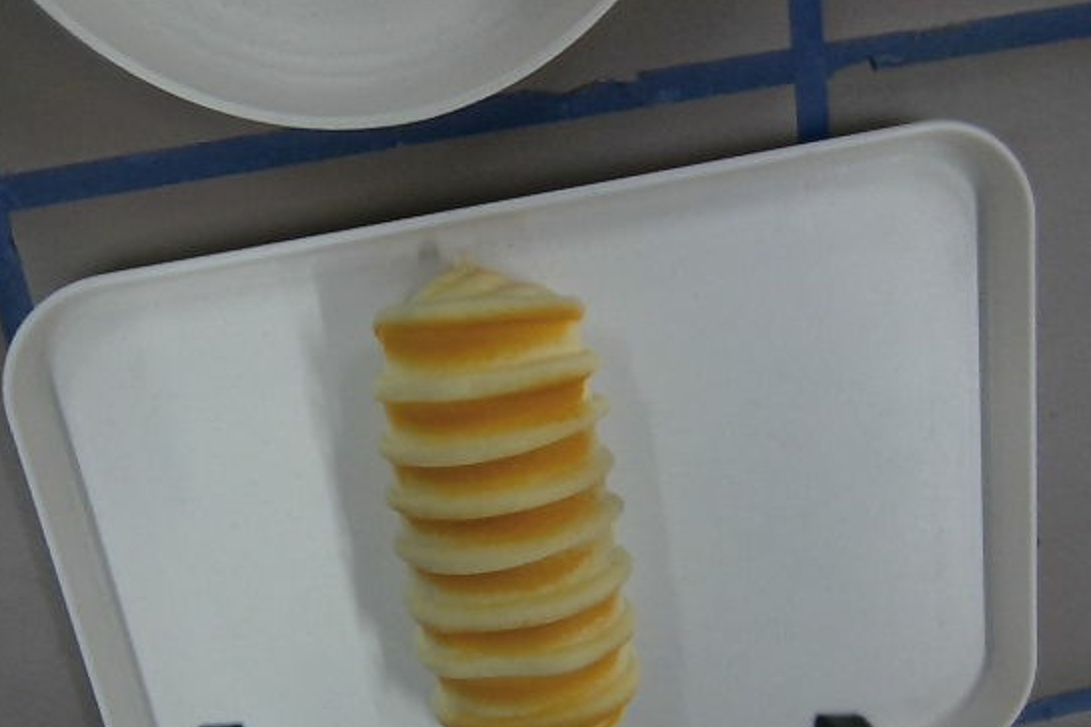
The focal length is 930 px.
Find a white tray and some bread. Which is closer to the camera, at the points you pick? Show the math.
White tray: at (809, 425), depth ≈ 29.9 cm
Bread: at (501, 543), depth ≈ 25.4 cm
Compare the depths: 25.4 < 29.9
Answer: bread
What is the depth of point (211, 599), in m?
0.29
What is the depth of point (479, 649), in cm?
26.6
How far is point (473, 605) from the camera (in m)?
0.26
